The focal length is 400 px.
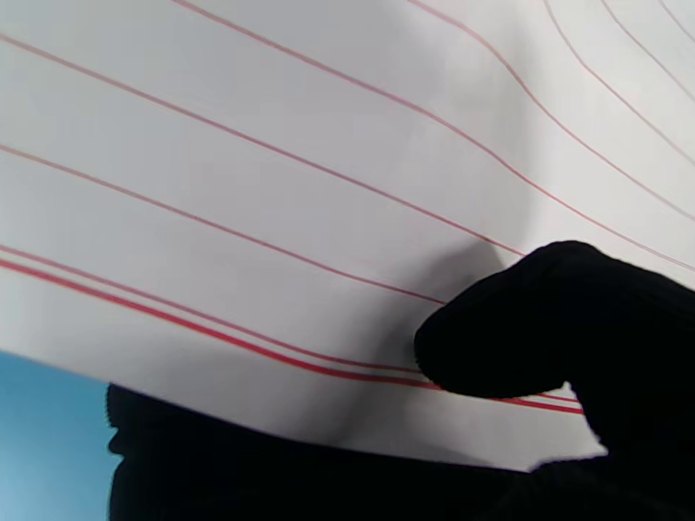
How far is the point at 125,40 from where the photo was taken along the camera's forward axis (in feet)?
0.27

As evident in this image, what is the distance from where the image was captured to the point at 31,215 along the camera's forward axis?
79 mm

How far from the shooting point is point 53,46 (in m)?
0.08

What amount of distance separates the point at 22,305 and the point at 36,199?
2.1cm

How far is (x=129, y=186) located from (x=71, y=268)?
0.066 ft

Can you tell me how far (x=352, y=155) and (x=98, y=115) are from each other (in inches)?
2.22

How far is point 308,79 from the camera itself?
9.6cm

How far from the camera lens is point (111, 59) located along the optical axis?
0.08 metres

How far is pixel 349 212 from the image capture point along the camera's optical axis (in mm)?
102

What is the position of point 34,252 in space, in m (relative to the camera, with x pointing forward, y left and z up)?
(0.079, 0.061, 0.001)

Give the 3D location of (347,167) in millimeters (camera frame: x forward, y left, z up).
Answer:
(102, 0, 24)

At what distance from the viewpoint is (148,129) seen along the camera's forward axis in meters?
0.09

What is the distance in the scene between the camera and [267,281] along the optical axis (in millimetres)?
93

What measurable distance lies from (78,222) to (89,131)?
0.02m

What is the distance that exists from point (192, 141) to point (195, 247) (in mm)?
24

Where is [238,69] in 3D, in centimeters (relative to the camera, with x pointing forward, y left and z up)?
(9.1, 2.5, 4.4)

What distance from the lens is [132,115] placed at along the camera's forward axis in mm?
85

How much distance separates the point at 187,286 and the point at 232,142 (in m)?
0.03
